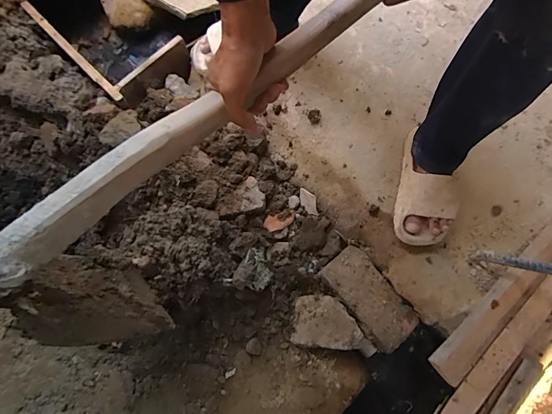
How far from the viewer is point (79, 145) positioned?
846 mm

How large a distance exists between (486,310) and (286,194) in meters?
0.47

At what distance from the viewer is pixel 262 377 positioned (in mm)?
750

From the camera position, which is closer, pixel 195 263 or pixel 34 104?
pixel 195 263

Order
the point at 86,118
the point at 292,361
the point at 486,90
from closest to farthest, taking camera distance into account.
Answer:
the point at 486,90
the point at 292,361
the point at 86,118

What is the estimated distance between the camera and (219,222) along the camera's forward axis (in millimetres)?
754

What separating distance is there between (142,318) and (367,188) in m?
0.54

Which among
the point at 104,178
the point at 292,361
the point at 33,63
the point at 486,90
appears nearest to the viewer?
the point at 104,178

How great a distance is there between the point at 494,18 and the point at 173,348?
0.80m

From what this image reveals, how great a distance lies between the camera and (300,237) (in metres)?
0.84

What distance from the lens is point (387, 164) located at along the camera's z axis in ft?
2.82

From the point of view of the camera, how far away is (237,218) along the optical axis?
79.4cm

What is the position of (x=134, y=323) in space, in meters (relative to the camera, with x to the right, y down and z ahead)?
(-0.207, 0.170, 0.548)

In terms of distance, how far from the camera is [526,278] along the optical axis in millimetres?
739

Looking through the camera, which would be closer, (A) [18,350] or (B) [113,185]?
(B) [113,185]

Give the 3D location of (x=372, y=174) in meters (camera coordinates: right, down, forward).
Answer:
(0.225, -0.076, 0.857)

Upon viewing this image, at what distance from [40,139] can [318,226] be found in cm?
71.4

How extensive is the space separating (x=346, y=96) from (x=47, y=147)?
0.73m

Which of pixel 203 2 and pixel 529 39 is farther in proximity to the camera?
pixel 203 2

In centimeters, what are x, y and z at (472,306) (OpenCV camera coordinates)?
(38.9, 19.8, 72.7)

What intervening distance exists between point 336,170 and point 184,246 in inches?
15.72

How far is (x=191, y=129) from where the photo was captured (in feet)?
1.41

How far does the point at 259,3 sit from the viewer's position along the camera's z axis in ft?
1.30
